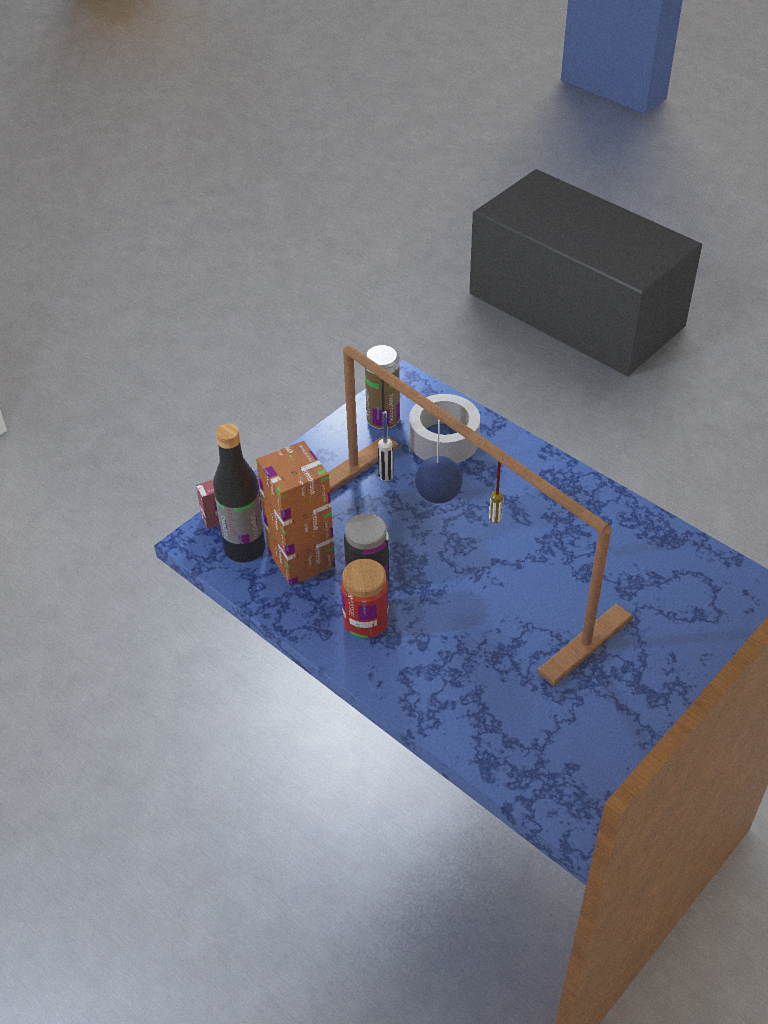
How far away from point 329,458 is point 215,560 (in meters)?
0.26

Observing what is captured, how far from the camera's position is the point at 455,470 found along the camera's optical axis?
171.5cm

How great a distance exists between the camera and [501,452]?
158.4 cm

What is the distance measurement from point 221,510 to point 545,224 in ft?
5.17

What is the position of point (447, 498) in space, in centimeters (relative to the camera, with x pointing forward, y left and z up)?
(172.1, -8.8, 1.9)

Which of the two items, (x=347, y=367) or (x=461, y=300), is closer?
(x=347, y=367)

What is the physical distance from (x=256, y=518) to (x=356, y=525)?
0.492ft

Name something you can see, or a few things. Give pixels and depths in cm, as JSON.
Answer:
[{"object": "bottle", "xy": [237, 499], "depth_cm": 169.0}, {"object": "box", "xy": [297, 512], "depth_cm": 165.8}]

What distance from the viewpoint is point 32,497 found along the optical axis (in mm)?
2762

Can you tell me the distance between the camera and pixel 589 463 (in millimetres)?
2804

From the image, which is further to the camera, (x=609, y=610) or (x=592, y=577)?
(x=609, y=610)

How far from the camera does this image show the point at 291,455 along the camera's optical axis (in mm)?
1663

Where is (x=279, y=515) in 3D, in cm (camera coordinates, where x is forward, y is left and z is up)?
(166.2, 13.9, -0.5)

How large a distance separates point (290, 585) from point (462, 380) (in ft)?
4.44

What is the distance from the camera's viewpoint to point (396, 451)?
1935 mm

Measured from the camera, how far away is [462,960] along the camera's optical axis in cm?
203.9

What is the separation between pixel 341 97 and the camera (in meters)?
3.91

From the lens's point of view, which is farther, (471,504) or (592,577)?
(471,504)
